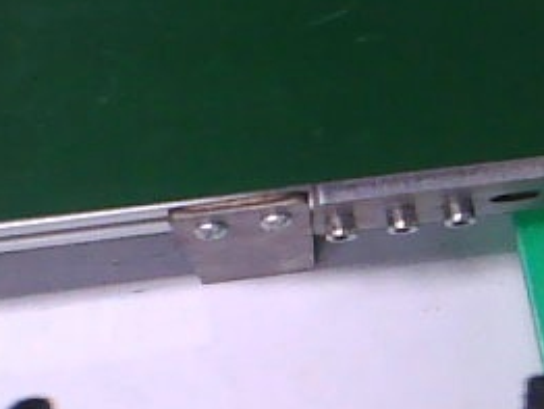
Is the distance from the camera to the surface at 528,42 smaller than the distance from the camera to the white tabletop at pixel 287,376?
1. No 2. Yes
2
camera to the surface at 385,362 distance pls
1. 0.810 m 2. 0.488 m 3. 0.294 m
3
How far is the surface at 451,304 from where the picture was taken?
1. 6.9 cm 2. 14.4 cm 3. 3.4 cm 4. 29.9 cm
4
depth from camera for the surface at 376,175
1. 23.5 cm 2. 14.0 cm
1
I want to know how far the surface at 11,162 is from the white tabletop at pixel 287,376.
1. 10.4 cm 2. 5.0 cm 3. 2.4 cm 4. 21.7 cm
1
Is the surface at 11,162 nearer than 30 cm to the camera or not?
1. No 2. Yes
2
